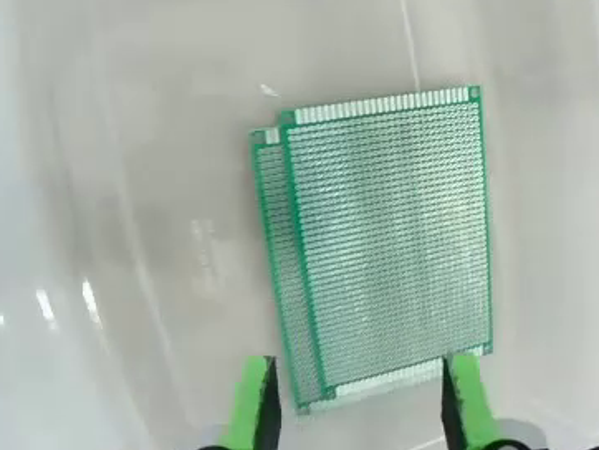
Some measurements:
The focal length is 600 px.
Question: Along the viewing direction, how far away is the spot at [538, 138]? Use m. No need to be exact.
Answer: 0.24 m

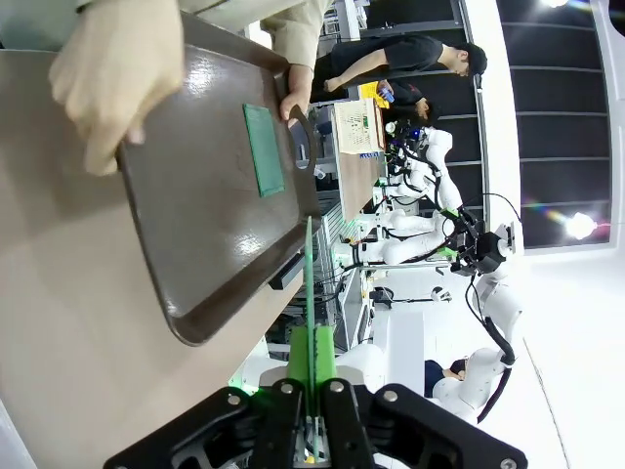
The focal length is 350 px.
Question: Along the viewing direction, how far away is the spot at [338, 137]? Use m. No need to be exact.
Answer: 1.70 m

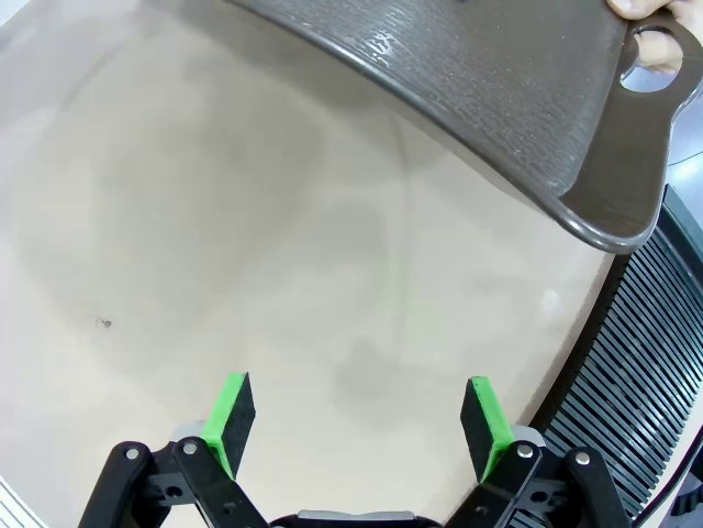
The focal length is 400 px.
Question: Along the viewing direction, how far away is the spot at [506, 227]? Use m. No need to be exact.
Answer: 0.30 m

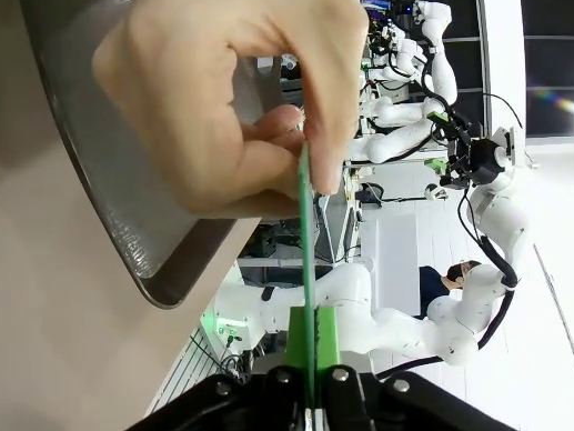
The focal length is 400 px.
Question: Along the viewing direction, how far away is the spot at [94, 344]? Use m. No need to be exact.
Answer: 0.46 m

